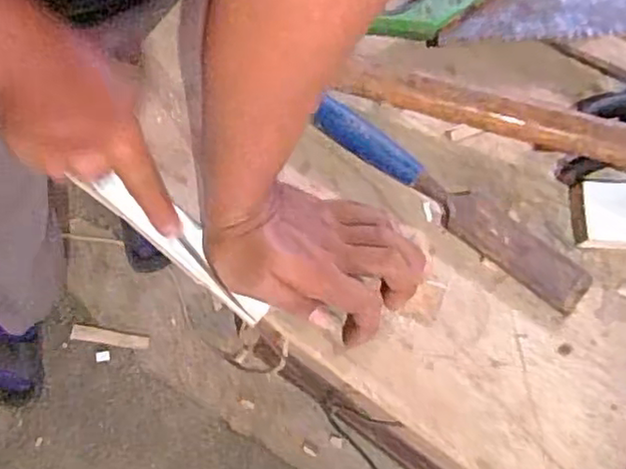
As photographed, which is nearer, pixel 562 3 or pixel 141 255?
pixel 562 3

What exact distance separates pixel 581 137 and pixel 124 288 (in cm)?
87.4

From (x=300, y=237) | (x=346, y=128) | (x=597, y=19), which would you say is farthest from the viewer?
(x=597, y=19)

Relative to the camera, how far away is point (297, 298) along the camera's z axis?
0.474m

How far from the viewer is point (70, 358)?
112.0 cm

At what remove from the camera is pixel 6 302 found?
1.122m

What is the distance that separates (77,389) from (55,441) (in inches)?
3.98

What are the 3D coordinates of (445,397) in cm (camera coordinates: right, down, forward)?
(8.8, 12.0, 49.5)

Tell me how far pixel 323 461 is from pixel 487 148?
769mm

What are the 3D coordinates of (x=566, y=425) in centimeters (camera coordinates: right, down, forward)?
(16.8, 13.8, 50.3)

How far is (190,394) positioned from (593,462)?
79.2cm

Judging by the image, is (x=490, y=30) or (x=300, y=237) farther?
(x=490, y=30)

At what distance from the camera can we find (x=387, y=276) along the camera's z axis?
495mm

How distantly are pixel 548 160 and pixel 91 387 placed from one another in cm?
86.4

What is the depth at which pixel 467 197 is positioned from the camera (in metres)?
0.549

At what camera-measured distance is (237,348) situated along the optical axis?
46.92 inches

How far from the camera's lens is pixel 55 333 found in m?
1.128

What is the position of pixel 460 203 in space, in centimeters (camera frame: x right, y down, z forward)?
(10.4, -2.0, 54.7)

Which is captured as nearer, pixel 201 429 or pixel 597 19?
pixel 597 19

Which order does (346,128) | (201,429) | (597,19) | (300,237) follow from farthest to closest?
(201,429), (597,19), (346,128), (300,237)

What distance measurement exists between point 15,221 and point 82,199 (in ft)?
0.470

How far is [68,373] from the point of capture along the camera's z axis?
1.109m

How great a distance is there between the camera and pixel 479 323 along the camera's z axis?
521 millimetres
